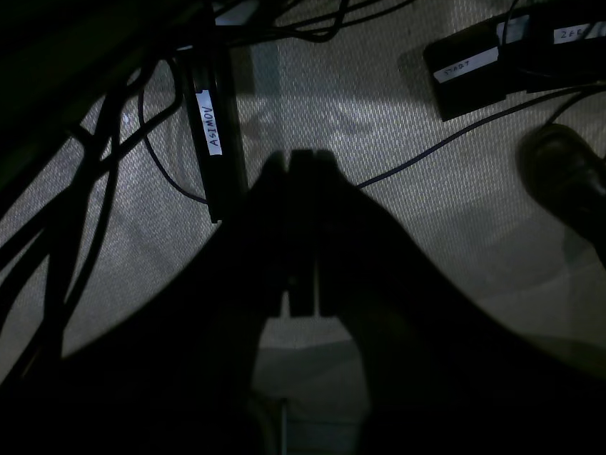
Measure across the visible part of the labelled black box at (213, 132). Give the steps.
True size ≈ 6.6 cm
Edge pixels: (192, 136), (239, 129)
Size in pixels = sqrt((239 - 192)^2 + (136 - 129)^2) = 48 px
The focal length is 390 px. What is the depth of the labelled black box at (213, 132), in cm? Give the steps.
Depth = focal length * true size / size in pixels = 390 * 6.6 / 48 = 53.6 cm
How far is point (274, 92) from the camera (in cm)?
54.8
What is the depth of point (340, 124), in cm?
57.7
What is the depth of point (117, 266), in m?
0.733
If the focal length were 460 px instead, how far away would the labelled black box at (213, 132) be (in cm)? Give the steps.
Depth = focal length * true size / size in pixels = 460 * 6.6 / 48 = 63.2 cm
